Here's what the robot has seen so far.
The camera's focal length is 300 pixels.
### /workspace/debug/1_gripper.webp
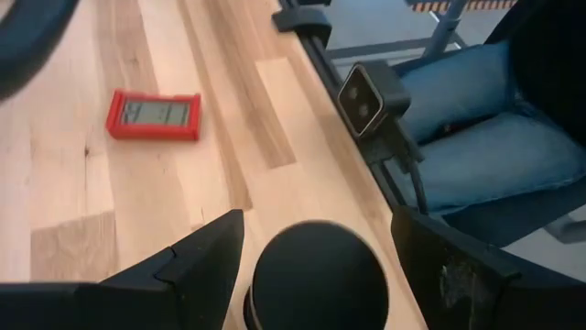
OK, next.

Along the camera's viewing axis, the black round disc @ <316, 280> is 9.2 cm out.
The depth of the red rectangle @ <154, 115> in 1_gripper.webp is 22.1 cm.
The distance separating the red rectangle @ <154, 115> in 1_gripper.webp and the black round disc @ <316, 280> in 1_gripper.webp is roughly 18.7 cm.
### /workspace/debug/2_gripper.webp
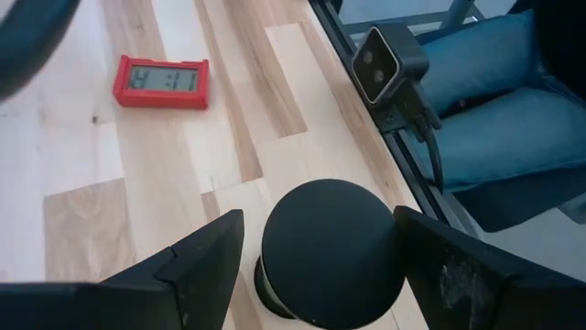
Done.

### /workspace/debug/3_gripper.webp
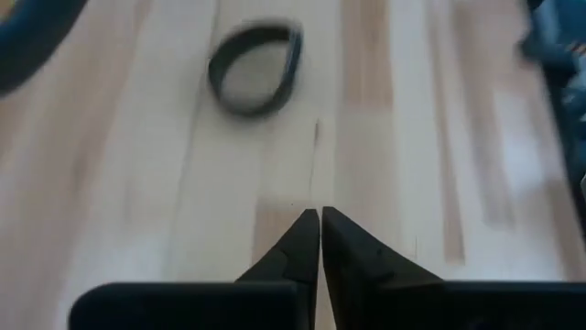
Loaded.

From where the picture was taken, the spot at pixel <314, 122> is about 19.5 cm away.
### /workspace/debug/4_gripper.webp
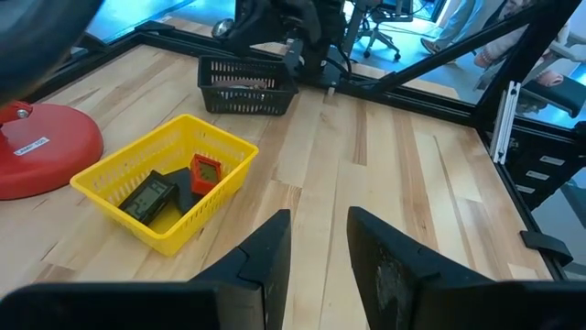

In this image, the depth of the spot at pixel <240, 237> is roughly 32.2 cm.
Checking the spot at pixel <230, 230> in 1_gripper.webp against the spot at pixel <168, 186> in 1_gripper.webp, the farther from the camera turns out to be the spot at pixel <168, 186> in 1_gripper.webp.
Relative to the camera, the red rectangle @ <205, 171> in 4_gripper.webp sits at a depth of 35.0 cm.
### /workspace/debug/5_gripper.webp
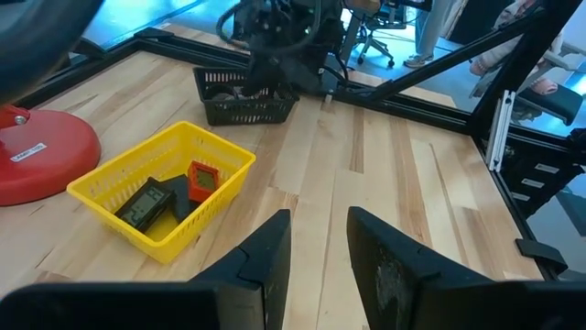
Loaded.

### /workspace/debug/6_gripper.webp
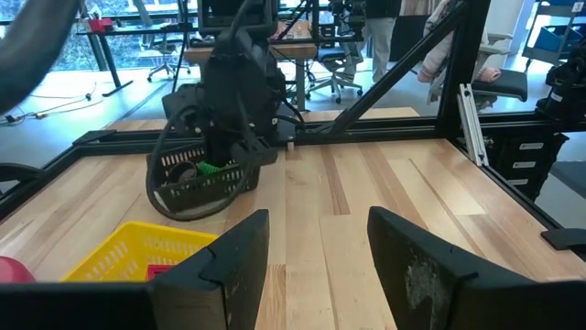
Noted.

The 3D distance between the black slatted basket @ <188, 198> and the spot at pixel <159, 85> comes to 408.2 cm.
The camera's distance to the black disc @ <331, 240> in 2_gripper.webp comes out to 9.4 cm.
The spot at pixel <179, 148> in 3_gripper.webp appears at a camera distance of 17.2 cm.
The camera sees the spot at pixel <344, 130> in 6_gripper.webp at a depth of 58.2 cm.
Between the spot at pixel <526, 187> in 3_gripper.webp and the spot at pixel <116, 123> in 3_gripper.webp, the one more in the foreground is the spot at pixel <116, 123> in 3_gripper.webp.
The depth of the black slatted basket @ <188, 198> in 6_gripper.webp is 41.4 cm.
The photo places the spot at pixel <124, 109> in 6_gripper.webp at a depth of 331.9 cm.
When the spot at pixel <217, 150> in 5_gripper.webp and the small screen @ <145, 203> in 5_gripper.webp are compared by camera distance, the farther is the spot at pixel <217, 150> in 5_gripper.webp.
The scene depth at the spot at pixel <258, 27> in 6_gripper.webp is 31.8 cm.
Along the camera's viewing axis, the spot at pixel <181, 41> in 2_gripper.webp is 24.6 cm out.
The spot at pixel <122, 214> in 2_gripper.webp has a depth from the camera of 18.3 cm.
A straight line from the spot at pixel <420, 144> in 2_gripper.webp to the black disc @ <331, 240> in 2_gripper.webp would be 16.3 cm long.
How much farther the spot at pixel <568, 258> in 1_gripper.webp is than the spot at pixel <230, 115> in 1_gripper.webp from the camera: 77.8 cm.
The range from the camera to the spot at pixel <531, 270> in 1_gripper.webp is 6.1 cm.
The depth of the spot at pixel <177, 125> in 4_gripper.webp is 36.0 cm.
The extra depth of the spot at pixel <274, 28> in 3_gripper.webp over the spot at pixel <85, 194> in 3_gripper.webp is 5.6 cm.
